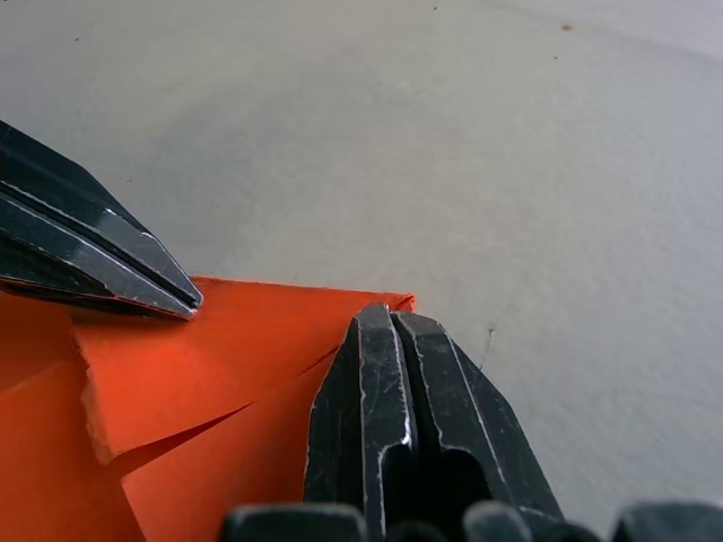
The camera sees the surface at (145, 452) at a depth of 90 millimeters.
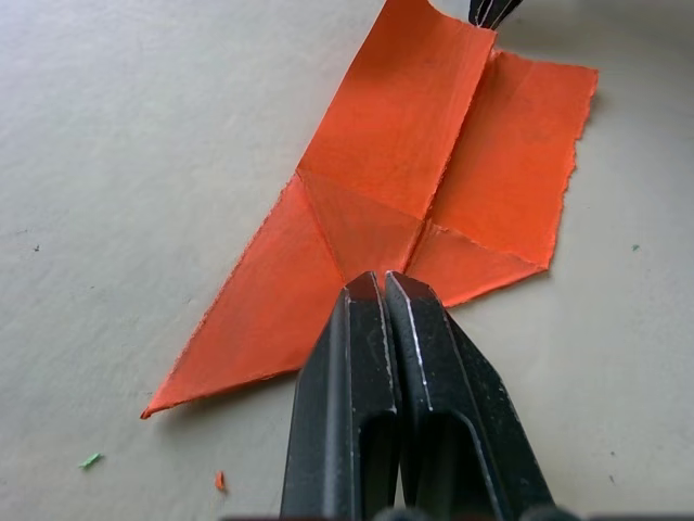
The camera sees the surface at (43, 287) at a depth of 99 millimeters.
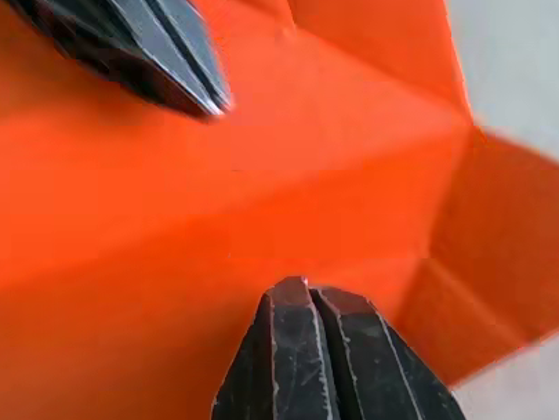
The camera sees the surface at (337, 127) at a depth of 133 millimeters.
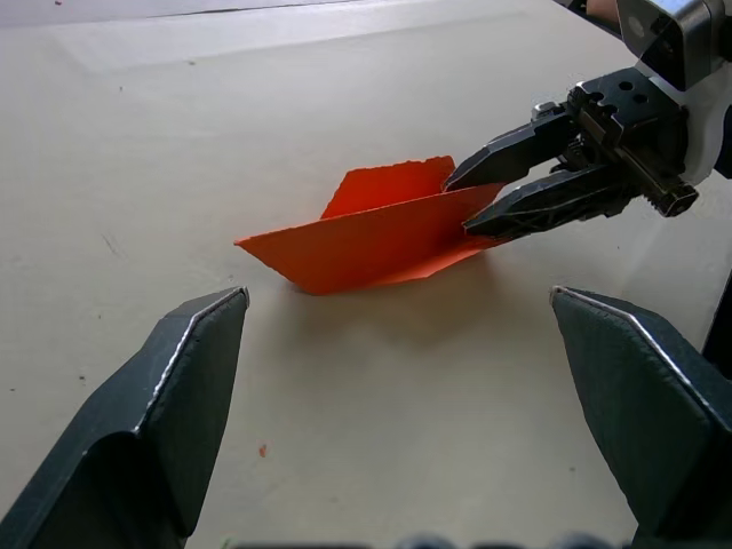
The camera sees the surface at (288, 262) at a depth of 179 millimeters.
